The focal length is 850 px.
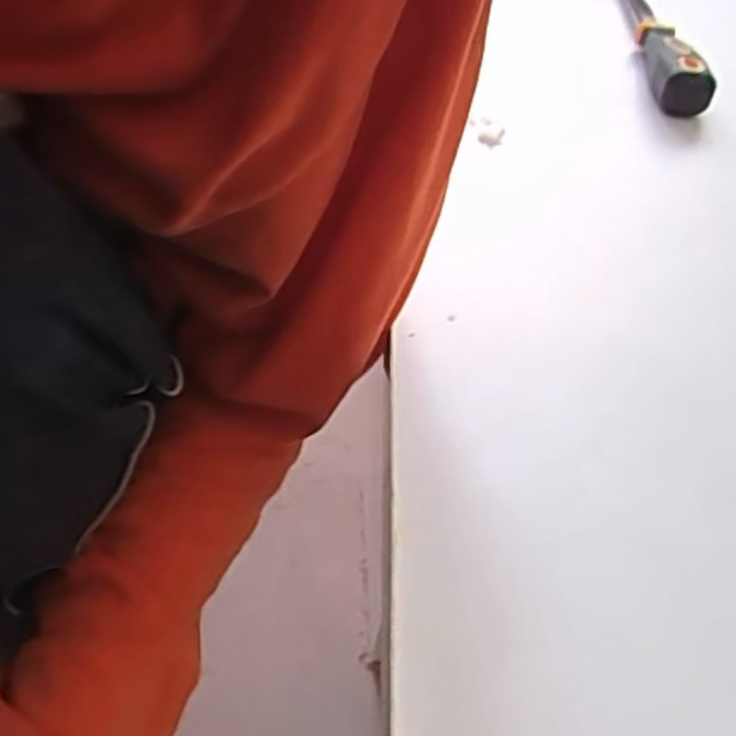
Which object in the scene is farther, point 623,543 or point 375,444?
point 623,543

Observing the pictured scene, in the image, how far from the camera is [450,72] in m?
0.242

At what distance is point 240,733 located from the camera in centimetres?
51.3

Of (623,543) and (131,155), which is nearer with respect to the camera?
(131,155)

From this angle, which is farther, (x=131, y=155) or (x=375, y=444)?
(x=375, y=444)

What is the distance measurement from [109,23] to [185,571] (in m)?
0.200

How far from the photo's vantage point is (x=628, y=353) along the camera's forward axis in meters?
1.048

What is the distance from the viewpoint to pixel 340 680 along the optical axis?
543mm

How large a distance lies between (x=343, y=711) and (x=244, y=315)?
32.7cm

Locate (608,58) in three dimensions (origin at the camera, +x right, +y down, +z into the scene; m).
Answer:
(0.323, -0.416, 1.147)

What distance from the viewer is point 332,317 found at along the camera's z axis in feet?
0.951

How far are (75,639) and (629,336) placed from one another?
2.904 ft

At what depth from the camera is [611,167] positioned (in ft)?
3.817

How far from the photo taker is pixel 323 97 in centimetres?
22.9

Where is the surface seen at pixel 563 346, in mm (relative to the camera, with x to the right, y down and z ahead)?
(257, -29, 1131)

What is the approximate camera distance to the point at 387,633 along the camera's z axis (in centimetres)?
24.2

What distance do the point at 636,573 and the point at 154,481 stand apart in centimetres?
73.0

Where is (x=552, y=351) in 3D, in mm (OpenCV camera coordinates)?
(245, -22, 1143)

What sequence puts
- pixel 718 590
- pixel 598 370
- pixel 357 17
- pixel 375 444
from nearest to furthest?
pixel 357 17 < pixel 375 444 < pixel 718 590 < pixel 598 370

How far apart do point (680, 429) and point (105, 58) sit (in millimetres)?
842

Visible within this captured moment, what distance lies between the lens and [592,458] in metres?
1.007

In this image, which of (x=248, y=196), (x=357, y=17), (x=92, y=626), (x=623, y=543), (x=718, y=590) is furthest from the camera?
(x=623, y=543)

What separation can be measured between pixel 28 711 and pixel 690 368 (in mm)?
831
